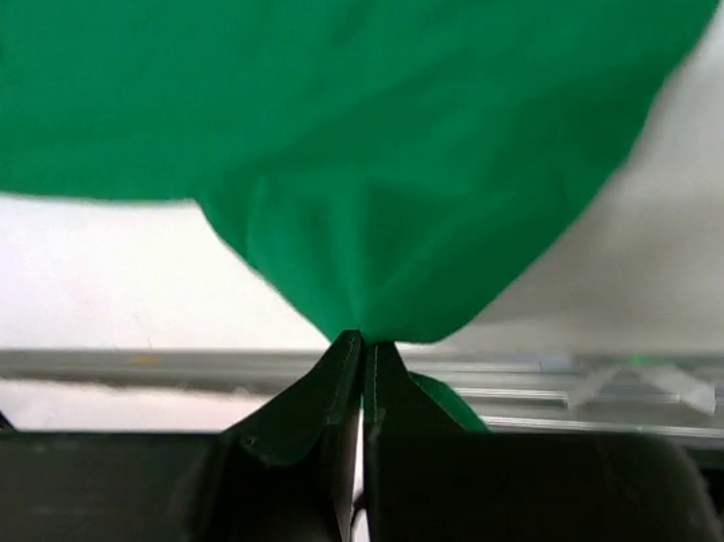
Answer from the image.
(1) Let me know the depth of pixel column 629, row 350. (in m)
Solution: 0.211 m
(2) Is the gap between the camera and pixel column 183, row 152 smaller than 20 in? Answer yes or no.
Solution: yes
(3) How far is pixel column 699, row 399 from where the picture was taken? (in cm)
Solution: 21.3 cm
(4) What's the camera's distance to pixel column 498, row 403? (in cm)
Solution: 26.1 cm
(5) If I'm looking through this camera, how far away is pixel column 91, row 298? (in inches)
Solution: 13.2 in
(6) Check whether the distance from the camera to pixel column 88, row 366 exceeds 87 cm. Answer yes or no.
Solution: no
